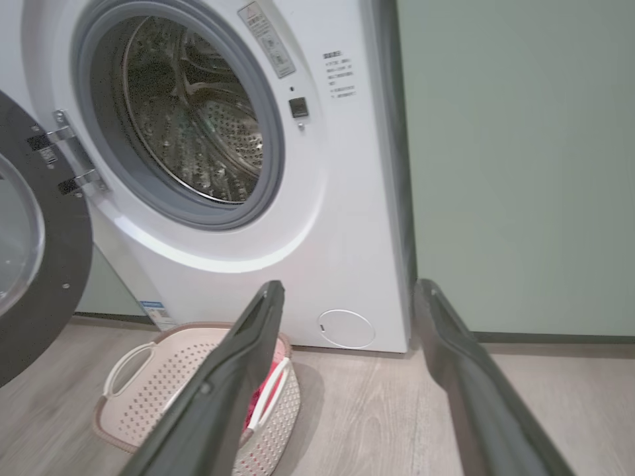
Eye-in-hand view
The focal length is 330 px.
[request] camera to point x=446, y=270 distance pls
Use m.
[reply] 0.499 meters
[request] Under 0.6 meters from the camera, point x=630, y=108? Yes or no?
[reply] Yes
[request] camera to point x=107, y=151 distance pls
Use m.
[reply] 0.586 meters
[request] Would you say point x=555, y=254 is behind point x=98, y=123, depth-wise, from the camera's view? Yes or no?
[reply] No
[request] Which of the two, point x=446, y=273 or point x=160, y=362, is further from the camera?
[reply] Point x=160, y=362
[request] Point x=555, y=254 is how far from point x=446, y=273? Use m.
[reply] 0.156 meters
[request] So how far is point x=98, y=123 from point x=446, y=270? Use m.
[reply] 0.612 meters
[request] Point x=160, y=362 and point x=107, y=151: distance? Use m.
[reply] 0.399 meters
